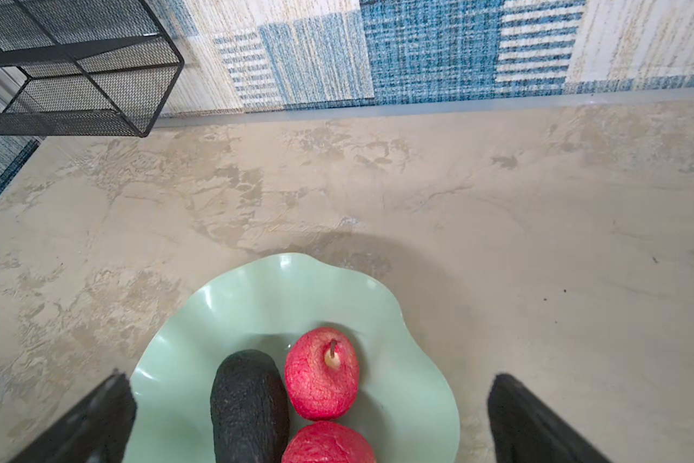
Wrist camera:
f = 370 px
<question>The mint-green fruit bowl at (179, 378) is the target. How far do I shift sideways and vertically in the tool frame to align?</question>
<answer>Move 4.0 inches left and 6.5 inches down.</answer>
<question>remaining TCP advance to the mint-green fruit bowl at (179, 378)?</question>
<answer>5.3 inches.</answer>
